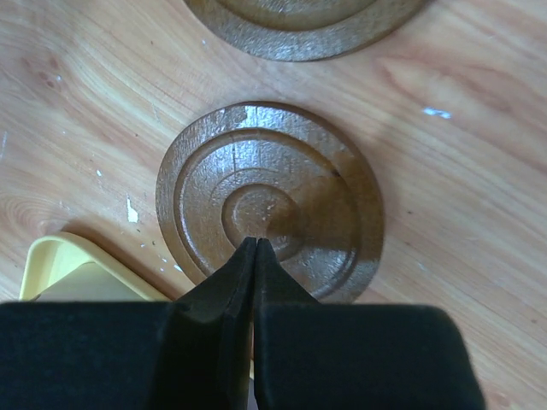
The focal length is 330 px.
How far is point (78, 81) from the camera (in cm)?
16.4
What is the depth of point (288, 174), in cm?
14.1
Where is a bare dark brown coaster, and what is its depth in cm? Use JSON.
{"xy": [261, 170], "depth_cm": 14.4}
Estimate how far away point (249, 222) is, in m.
0.157
